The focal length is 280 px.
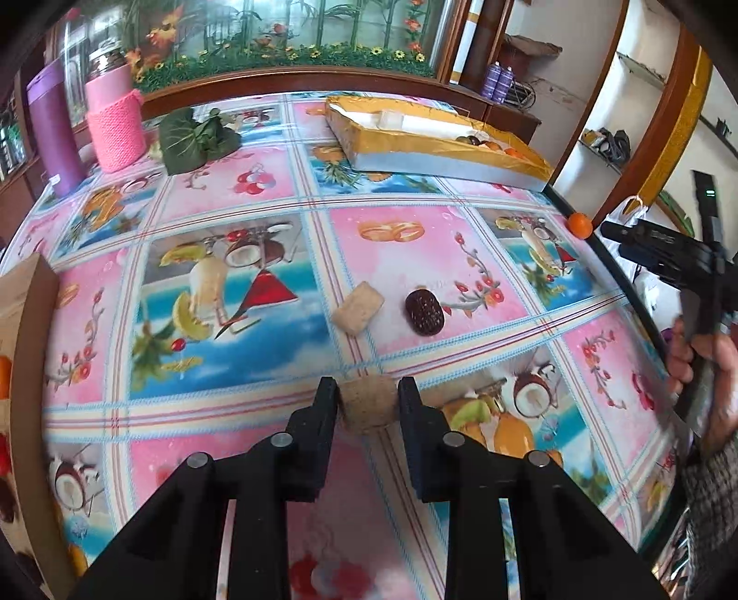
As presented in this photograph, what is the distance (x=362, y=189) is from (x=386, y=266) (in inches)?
3.74

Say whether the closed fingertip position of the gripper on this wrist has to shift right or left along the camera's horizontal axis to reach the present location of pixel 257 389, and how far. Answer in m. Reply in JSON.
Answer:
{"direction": "left", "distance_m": 0.055}

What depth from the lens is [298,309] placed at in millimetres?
160

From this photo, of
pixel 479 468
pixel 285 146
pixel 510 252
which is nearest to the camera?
pixel 479 468

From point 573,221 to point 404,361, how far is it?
30.6 cm

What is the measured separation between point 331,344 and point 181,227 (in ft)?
0.515

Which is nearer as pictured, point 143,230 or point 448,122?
point 143,230

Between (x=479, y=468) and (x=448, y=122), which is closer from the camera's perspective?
(x=479, y=468)

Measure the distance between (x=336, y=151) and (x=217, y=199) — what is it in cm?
15.0

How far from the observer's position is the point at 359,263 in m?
0.187

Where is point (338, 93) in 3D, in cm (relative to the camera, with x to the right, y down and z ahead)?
(-5.1, -38.4, 39.2)

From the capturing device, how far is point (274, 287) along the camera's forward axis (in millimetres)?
166

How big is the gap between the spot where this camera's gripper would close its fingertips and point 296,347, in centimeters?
4.3

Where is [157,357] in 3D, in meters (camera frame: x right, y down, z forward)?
(-0.118, 0.026, 0.126)

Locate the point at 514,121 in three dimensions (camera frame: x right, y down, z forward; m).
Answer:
(0.759, -0.981, 1.083)

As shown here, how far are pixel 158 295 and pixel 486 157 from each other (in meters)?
0.334

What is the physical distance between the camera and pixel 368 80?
2.966 ft

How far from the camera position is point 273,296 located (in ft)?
0.531

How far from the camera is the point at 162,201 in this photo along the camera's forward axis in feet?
0.658

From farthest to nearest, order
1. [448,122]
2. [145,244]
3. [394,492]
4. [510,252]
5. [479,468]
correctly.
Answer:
[448,122] → [510,252] → [145,244] → [394,492] → [479,468]

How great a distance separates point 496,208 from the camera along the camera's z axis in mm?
268

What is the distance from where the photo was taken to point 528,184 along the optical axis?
1.034 ft

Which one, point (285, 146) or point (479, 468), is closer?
point (479, 468)

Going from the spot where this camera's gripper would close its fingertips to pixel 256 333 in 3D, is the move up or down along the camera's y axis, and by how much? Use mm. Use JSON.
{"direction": "up", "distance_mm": 23}

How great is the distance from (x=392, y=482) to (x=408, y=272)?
0.131m

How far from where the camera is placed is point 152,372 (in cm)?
12.1

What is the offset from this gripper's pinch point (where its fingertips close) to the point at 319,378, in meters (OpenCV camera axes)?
(-0.024, -0.001, 0.008)
